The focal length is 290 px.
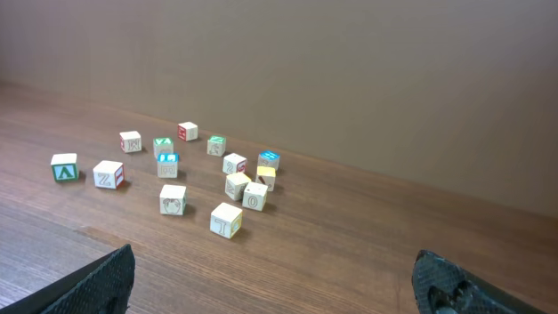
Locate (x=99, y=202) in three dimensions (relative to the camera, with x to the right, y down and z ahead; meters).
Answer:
(-0.246, 0.062, 0.388)

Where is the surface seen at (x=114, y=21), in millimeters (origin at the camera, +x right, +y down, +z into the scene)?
(-373, -306, 642)

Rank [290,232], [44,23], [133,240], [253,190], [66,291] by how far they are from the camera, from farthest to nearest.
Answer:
[44,23] > [253,190] > [290,232] > [133,240] > [66,291]

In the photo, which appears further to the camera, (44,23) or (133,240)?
(44,23)

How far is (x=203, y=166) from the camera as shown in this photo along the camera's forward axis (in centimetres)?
52.2

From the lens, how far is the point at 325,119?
60.3 cm

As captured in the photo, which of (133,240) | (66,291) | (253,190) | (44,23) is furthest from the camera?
(44,23)

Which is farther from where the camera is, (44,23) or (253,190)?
(44,23)

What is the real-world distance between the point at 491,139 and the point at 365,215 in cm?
29.4

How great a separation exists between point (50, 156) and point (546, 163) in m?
0.868

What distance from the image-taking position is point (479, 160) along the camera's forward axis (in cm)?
55.2

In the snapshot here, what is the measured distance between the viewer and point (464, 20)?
1.574 ft

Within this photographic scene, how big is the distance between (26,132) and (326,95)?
58.1 centimetres

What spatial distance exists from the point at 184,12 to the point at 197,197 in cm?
40.2

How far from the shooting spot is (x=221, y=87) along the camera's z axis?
63.6 cm

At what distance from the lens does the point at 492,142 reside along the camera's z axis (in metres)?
0.536

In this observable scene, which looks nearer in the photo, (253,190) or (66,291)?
(66,291)

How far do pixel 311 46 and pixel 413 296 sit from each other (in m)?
0.444

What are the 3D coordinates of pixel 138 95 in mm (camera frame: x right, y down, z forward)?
(-345, -151, 700)

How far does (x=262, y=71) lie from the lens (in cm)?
59.8

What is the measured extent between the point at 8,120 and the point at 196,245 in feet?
1.743

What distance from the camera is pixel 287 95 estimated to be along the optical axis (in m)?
0.605

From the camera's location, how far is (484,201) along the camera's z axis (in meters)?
0.566
